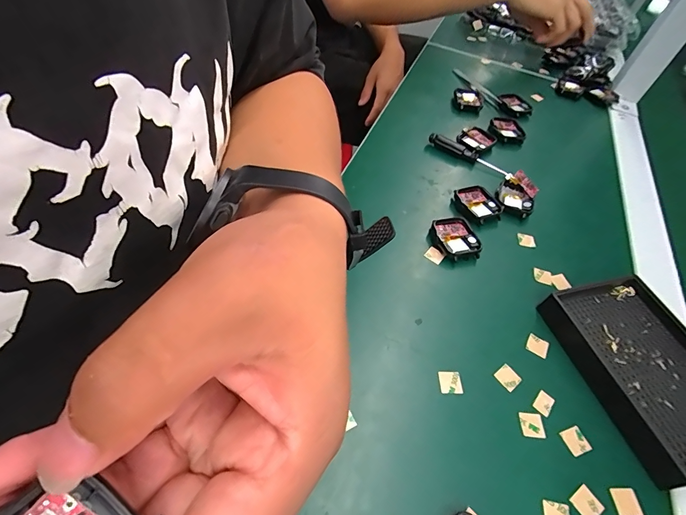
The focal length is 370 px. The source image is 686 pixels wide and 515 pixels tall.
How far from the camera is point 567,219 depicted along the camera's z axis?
0.415 metres

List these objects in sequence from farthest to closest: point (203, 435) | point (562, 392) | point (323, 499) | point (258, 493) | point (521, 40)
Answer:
point (521, 40), point (562, 392), point (323, 499), point (203, 435), point (258, 493)

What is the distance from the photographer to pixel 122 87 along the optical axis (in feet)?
0.502

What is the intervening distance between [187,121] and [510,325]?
0.888 ft

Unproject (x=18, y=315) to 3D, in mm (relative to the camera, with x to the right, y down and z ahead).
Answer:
(-146, 26, 166)

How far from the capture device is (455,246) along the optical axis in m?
0.335

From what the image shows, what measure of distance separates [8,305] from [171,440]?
0.106m

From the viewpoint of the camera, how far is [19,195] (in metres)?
0.141

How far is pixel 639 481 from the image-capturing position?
0.232m

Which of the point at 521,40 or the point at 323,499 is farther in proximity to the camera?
the point at 521,40

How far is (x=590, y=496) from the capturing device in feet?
0.736

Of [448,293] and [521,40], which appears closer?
[448,293]

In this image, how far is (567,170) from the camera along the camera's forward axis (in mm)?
440

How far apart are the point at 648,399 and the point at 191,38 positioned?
0.355 m

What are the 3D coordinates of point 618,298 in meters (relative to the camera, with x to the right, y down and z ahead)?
(0.230, 0.034, 0.308)

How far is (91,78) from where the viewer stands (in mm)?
143

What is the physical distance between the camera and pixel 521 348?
285 mm

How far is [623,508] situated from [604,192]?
31.8 cm

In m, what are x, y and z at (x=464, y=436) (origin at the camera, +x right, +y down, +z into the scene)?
(0.080, 0.118, 0.242)

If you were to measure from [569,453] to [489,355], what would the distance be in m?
0.075

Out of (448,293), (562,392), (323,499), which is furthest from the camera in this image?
(448,293)

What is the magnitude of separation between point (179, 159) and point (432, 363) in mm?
212

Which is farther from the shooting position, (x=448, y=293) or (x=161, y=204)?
(x=448, y=293)
